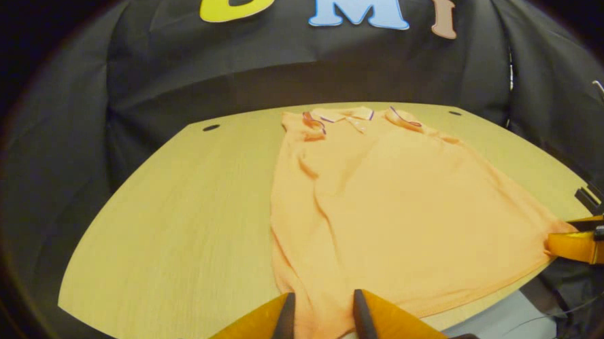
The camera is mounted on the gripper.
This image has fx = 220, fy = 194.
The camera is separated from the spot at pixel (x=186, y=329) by 4.6 in.
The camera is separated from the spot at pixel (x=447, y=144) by 15.7 in.
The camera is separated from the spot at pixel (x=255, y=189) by 12.1 in.
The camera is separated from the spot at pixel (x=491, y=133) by 20.1 in.
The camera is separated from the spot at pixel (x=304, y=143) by 17.3 in.
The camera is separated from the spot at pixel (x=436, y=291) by 5.0 in.
